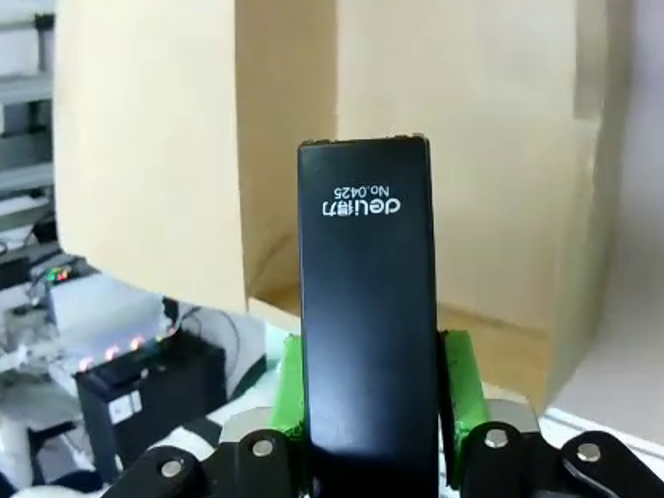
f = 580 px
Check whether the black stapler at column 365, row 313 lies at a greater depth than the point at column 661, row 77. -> No
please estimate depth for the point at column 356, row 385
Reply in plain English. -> Maybe 11.2 cm.
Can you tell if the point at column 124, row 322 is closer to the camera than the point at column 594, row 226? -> No
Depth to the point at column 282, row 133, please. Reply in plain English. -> About 33.5 cm.
